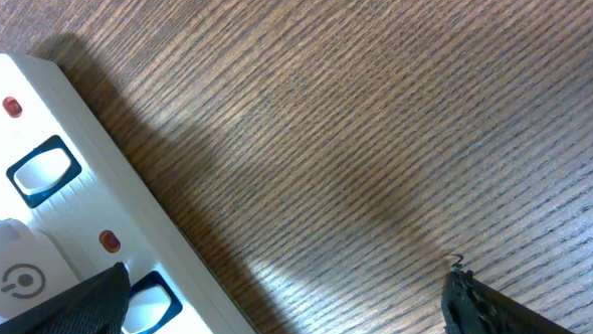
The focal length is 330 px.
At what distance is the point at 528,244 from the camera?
9.3 centimetres

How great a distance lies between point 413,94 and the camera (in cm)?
9.5

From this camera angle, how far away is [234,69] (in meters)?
0.106

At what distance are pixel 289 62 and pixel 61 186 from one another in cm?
8.2

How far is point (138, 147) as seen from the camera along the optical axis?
117 millimetres

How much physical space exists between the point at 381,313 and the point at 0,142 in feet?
0.441

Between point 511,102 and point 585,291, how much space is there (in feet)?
0.184

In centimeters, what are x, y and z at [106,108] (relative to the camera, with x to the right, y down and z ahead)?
(-7.1, -2.2, 11.8)

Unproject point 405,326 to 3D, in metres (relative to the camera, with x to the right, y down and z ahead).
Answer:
(0.035, 0.051, 0.104)

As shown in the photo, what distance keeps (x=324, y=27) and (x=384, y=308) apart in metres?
0.089

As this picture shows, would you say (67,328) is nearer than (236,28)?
Yes

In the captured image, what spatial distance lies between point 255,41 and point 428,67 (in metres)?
0.053

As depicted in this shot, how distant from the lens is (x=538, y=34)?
0.086 m

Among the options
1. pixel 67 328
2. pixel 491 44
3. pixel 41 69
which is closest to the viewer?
pixel 67 328

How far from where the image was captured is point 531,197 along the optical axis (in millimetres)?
91

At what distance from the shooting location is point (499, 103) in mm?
90

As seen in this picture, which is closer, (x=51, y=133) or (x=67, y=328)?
(x=67, y=328)

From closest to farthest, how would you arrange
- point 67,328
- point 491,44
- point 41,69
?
point 67,328
point 491,44
point 41,69

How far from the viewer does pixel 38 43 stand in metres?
0.121

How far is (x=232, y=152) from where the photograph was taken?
110 millimetres

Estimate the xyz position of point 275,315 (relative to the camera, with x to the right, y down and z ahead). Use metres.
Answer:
(-0.007, 0.052, 0.114)

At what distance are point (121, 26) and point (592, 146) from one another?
0.148 meters
